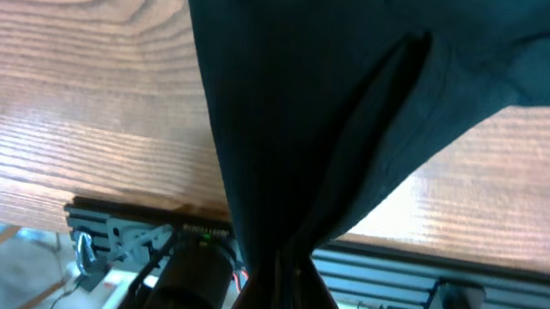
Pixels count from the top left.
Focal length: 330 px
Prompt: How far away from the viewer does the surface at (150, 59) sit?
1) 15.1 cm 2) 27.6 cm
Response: 2)

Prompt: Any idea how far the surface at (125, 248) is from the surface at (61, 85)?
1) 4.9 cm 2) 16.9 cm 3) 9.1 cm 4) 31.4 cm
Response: 2)

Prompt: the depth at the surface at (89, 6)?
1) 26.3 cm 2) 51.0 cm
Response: 1)

